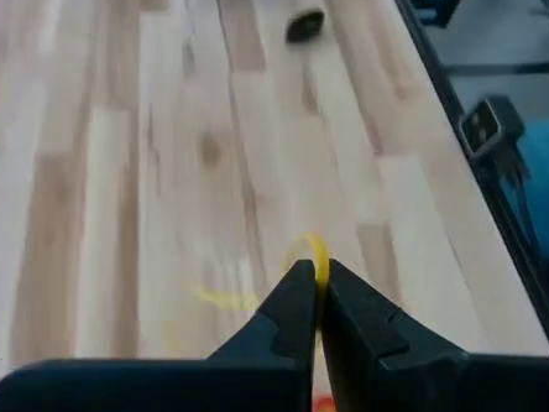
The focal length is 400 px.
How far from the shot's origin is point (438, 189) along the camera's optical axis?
0.37 meters

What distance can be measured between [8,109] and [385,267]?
37.1 centimetres

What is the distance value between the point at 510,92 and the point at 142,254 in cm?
173.4

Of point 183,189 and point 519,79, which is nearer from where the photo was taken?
point 183,189

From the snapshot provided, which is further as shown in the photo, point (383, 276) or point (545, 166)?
point (545, 166)

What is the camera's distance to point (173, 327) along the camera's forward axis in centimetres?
29.5

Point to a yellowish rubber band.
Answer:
[312,249]

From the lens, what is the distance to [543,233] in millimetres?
542

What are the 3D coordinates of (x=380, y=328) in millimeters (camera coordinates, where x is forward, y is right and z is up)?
(67, 18, -21)

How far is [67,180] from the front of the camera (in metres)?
0.35

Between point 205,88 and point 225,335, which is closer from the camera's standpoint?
point 225,335

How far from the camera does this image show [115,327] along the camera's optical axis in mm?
292

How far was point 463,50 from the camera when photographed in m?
1.69

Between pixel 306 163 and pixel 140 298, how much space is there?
0.18m

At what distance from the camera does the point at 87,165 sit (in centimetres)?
35.4

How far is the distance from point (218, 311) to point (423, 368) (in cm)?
27.1

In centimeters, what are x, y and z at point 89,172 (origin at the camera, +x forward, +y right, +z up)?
(35.1, -16.1, 2.9)

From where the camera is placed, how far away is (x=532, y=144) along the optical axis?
55.5cm
